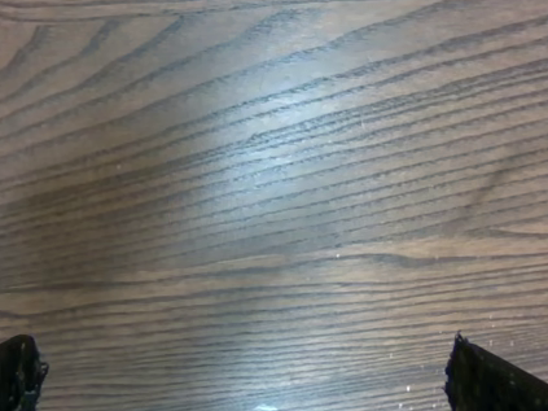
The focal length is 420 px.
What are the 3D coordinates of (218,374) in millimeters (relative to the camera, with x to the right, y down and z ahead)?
(-29, 88, 217)

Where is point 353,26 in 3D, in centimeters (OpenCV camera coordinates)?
(3.9, -8.8, 21.0)

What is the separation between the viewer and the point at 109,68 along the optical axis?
0.19 meters

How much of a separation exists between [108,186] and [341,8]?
14.3 cm

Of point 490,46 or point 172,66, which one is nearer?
point 172,66

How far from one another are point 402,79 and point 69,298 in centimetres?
19.9

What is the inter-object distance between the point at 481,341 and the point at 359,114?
145mm

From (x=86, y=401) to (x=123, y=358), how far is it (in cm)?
3.0

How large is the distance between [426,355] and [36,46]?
0.831 ft

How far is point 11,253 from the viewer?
194 millimetres

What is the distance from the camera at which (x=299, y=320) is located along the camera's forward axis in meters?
0.22

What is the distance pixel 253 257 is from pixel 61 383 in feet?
0.38

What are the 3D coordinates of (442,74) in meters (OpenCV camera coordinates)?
(0.086, -0.067, 0.221)

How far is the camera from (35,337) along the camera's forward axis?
199 mm

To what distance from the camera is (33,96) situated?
0.619 feet

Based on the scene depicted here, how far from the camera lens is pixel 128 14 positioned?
192 mm

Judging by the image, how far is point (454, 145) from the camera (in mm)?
226

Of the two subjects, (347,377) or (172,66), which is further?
(347,377)

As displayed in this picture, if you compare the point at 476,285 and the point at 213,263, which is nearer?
the point at 213,263

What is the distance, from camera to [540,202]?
237 millimetres

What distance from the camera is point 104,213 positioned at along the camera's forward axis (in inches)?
7.84
